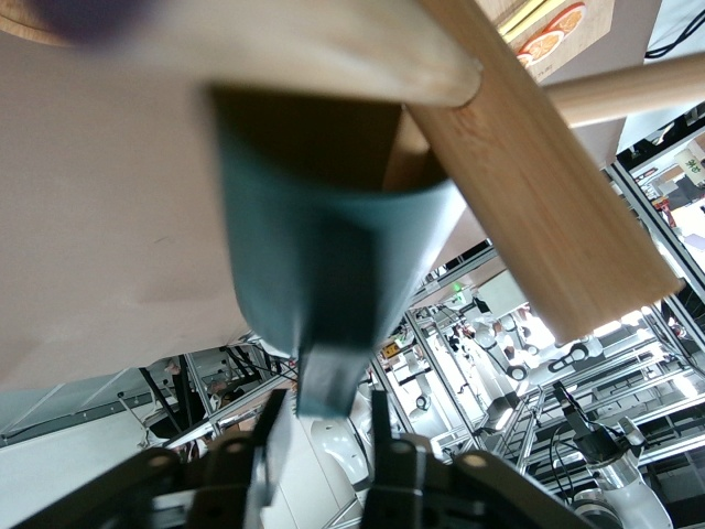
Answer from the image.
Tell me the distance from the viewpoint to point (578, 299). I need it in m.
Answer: 0.078 m.
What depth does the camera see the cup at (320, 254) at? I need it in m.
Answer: 0.119 m.
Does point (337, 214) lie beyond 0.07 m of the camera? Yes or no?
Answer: Yes.
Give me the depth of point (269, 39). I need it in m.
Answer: 0.087 m.
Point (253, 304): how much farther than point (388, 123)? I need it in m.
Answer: 0.029 m.
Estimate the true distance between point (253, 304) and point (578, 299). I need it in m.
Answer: 0.100 m.
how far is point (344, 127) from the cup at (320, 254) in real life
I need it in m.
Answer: 0.036 m.
